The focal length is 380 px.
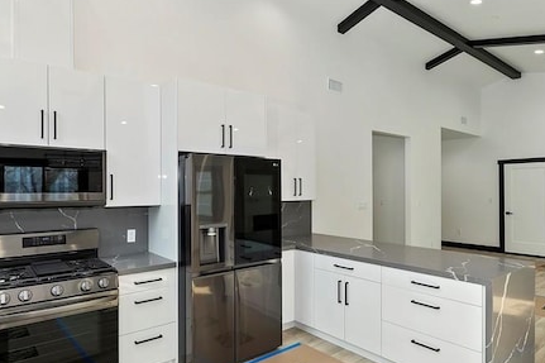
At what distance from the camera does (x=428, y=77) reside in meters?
6.95

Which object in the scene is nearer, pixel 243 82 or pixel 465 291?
pixel 465 291

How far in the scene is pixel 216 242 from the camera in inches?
120

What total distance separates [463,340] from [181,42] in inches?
138

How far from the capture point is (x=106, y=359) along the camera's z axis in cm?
263

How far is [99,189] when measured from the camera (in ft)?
9.36

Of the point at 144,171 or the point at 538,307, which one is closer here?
the point at 144,171

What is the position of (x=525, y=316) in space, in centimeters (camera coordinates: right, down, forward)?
(181, 97, 265)

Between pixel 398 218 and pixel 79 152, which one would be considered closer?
pixel 79 152

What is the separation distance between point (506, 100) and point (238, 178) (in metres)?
7.57

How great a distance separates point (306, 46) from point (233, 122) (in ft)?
6.86

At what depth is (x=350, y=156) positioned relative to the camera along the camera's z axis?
5426 mm

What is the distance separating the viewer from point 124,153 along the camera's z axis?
2.99 meters

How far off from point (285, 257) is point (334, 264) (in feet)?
1.69

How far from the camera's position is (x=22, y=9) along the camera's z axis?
2.73 m

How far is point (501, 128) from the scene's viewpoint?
27.1 ft

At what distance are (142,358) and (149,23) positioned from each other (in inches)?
114

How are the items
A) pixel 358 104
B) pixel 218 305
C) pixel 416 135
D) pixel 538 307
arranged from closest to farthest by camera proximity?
pixel 218 305 < pixel 538 307 < pixel 358 104 < pixel 416 135

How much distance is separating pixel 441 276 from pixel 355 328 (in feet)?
3.26

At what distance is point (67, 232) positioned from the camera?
9.72 feet

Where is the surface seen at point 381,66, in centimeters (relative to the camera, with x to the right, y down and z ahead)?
(174, -183, 596)

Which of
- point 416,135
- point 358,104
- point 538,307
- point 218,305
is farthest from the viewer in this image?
point 416,135

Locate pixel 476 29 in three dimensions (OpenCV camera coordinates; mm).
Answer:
(3100, -2306, 5672)
